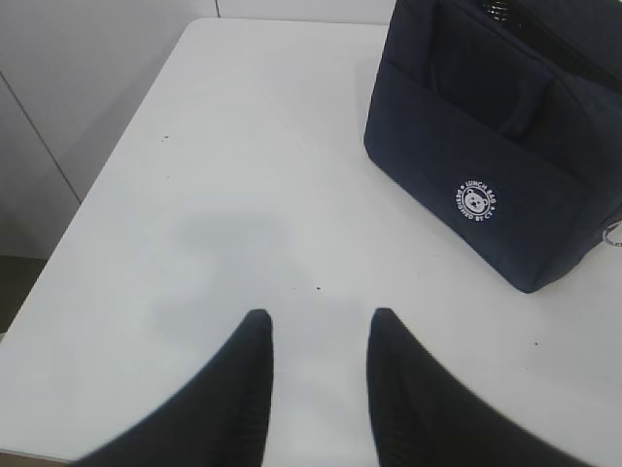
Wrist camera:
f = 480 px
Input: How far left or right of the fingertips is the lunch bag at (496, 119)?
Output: right: 12 cm
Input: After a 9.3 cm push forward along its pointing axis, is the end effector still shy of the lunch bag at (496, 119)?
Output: yep
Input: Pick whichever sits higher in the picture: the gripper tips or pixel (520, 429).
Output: the gripper tips
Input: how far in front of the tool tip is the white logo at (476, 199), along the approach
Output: 24 cm
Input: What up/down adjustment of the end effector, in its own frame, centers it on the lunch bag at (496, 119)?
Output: up: 2 cm
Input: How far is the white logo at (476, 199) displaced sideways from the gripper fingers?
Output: right: 12 cm
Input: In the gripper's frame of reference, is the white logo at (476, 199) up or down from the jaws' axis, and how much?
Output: down: 4 cm
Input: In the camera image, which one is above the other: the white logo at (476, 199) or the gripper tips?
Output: the white logo at (476, 199)
